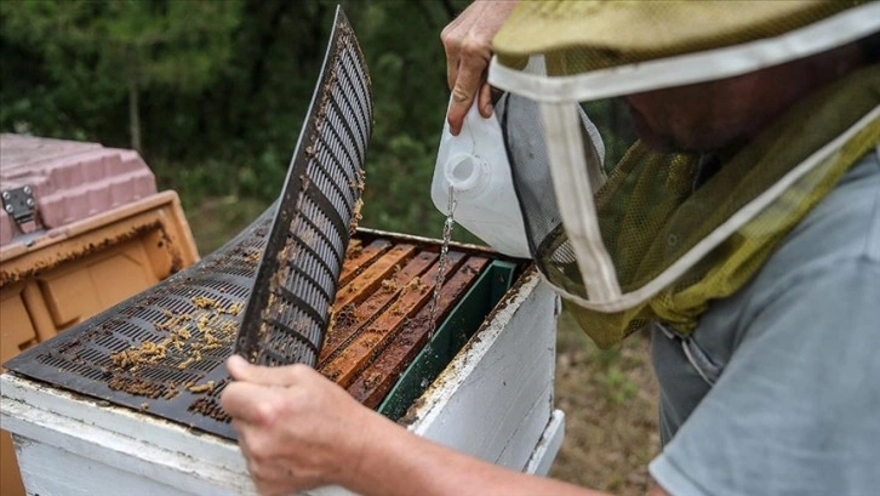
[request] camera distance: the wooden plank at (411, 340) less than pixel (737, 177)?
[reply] Nope
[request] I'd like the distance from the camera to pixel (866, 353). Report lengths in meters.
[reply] Around 1.05 metres.
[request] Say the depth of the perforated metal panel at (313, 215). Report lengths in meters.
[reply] Depth: 1.32 metres.
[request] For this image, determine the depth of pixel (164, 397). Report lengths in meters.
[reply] Roughly 1.33 metres from the viewpoint.
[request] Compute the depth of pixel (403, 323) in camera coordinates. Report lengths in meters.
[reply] Looks like 1.51 metres.
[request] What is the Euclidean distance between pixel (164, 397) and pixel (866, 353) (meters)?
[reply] Close to 0.74 metres.
